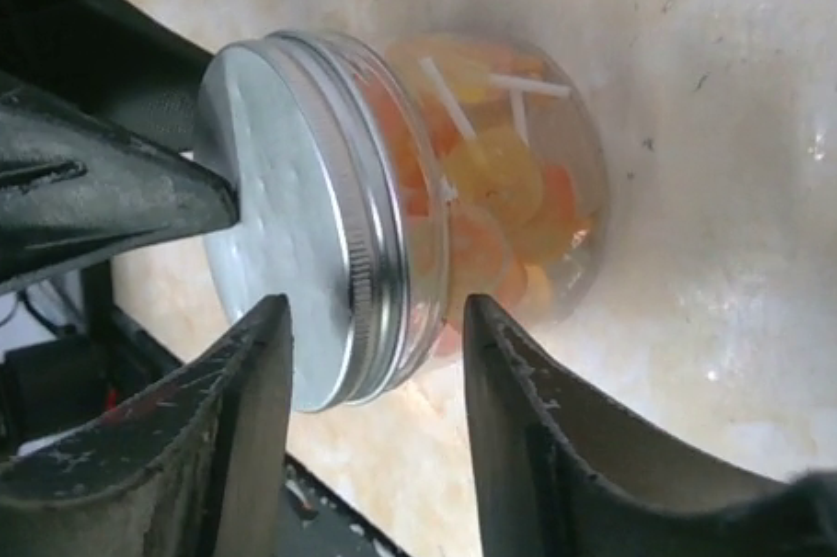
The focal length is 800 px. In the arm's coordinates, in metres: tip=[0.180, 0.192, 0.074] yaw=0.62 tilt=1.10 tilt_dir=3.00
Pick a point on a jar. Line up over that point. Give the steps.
Jar: pixel (412, 162)
Going straight down, the gripper lands at: (381, 305)
Offset right in the image ≈ -0.003 m
Offset up in the image ≈ 0.025 m
Image right, in the arm's axes = (cos(yaw), sin(yaw)) = (cos(0.62), sin(0.62)) = (0.814, 0.581)
Image up, in the arm's axes = (-sin(yaw), cos(yaw)) = (-0.581, 0.814)
Move = offset right × image right + offset up × image up = -0.003 × (0.814, 0.581) + 0.025 × (-0.581, 0.814) = (-0.017, 0.019) m
Goal = tip + move = (0.180, 0.192) + (-0.017, 0.019) = (0.163, 0.211) m
Distance to move = √((-0.017)² + 0.019²) = 0.025 m
Lined up already (within 0.02 m)? 0.025 ≥ 0.02, so no
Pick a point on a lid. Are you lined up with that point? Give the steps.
Lid: pixel (287, 140)
Going straight down, the gripper lands at: (381, 305)
Offset right in the image ≈ -0.022 m
Offset up in the image ≈ 0.029 m
Image right, in the arm's axes = (cos(yaw), sin(yaw)) = (cos(0.62), sin(0.62)) = (0.814, 0.581)
Image up, in the arm's axes = (-sin(yaw), cos(yaw)) = (-0.581, 0.814)
Move = offset right × image right + offset up × image up = -0.022 × (0.814, 0.581) + 0.029 × (-0.581, 0.814) = (-0.035, 0.011) m
Goal = tip + move = (0.180, 0.192) + (-0.035, 0.011) = (0.145, 0.203) m
Distance to move = √((-0.035)² + 0.011²) = 0.037 m
Lined up (within 0.02 m)? 0.037 ≥ 0.02, so no
